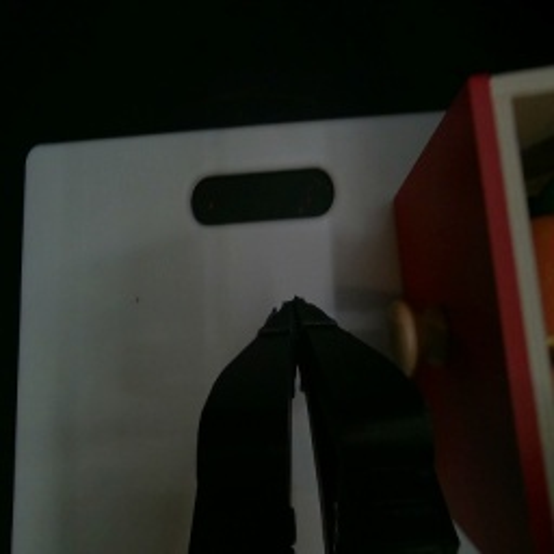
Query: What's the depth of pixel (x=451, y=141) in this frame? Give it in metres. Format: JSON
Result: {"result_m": 0.121}
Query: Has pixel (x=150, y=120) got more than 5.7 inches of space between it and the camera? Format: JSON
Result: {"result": true}
